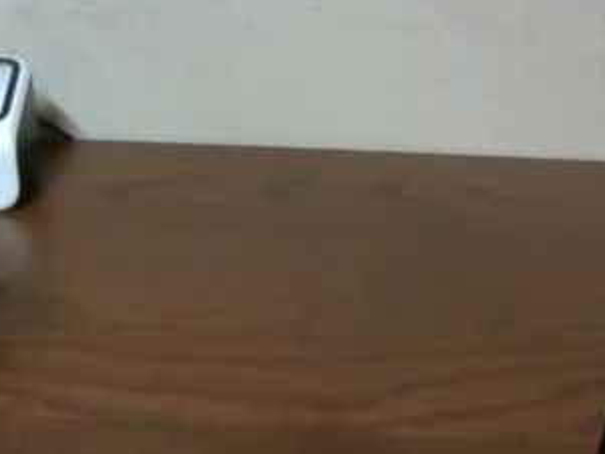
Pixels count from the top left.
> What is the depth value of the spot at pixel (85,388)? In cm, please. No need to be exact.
The range from the camera to the spot at pixel (85,388) is 32 centimetres.
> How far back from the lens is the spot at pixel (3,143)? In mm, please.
From the viewpoint of this photo, the spot at pixel (3,143) is 444 millimetres away.
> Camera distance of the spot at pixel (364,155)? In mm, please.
The camera sees the spot at pixel (364,155) at a depth of 597 millimetres.
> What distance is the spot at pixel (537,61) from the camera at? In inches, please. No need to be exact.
In camera coordinates, the spot at pixel (537,61) has a depth of 22 inches.
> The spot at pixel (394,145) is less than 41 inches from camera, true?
yes
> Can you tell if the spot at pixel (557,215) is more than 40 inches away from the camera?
no
